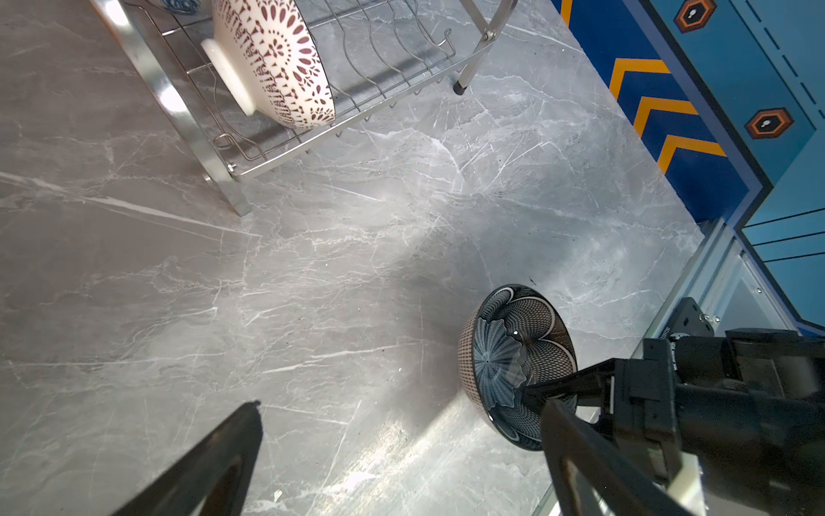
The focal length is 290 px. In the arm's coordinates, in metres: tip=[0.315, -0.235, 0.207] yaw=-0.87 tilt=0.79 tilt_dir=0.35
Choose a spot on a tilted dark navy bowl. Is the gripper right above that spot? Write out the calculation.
Tilted dark navy bowl: at (513, 357)
Going straight down, the gripper lands at: (336, 366)
Gap right in the image ~ 0.155 m
Gap up in the image ~ 0.007 m
Image right, in the arm's axes = (cos(yaw), sin(yaw)) = (cos(-0.87), sin(-0.87)) = (0.645, -0.764)
Image up, in the arm's axes = (-sin(yaw), cos(yaw)) = (0.764, 0.645)
Move = gap right * image right + gap up * image up = 0.155 * (0.645, -0.764) + 0.007 * (0.764, 0.645) = (0.105, -0.114) m
Goal = tip + move = (0.315, -0.235) + (0.105, -0.114) = (0.420, -0.349) m
Length of the move = sqrt(0.105**2 + (-0.114)**2) = 0.155 m
Lined up (within 0.02 m)? 0.155 >= 0.02, so no
